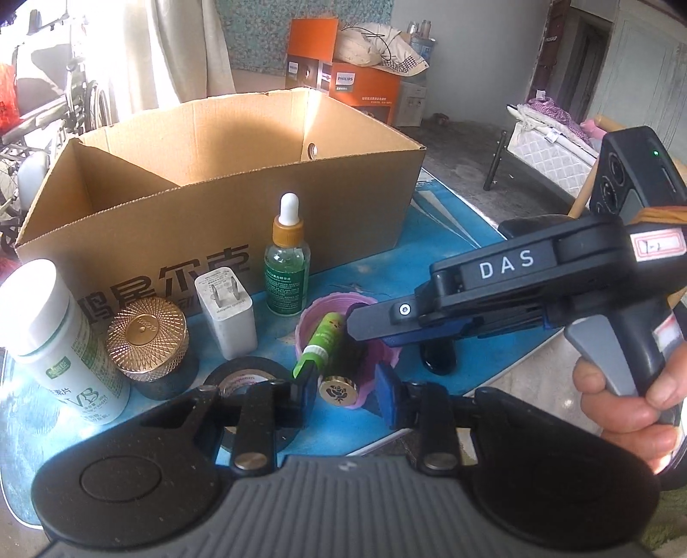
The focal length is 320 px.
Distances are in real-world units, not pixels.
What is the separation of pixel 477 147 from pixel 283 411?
2.63 m

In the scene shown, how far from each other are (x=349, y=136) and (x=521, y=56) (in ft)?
11.59

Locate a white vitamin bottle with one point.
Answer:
[56, 339]

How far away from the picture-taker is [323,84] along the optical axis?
125.0 centimetres

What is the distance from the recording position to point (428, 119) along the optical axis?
247.0 centimetres

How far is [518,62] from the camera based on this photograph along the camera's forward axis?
2.34 meters

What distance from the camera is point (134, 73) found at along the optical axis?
0.81 metres

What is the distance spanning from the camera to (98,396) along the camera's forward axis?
15.0 cm

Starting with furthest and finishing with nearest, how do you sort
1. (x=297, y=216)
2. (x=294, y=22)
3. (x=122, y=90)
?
(x=294, y=22), (x=122, y=90), (x=297, y=216)

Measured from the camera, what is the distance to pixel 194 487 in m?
0.05

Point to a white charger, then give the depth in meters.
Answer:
[225,313], 0.187 meters

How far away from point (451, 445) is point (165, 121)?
387 millimetres

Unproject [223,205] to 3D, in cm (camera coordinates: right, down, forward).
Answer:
(-8.0, -5.7, 19.3)

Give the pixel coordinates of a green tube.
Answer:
(324, 339)

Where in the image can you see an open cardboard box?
(214,172)

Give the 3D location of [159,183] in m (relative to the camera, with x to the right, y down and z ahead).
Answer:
(-0.224, -0.131, 0.323)

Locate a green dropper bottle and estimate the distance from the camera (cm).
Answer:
(286, 258), 21.5 cm

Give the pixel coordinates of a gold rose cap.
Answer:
[338,392]

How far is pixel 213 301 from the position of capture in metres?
0.19

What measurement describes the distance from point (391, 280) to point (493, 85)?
3265 mm

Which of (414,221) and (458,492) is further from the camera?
(414,221)

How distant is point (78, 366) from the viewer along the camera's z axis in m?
0.13
